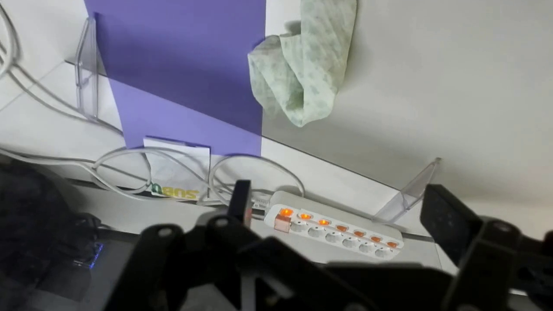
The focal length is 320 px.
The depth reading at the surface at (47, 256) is 70 cm.
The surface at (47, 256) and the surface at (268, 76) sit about 64 cm from each other.
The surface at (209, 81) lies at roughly 52 cm from the camera.
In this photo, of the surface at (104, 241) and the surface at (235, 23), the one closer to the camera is the surface at (235, 23).
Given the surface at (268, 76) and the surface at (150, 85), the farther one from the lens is the surface at (150, 85).
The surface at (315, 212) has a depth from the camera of 65 cm.
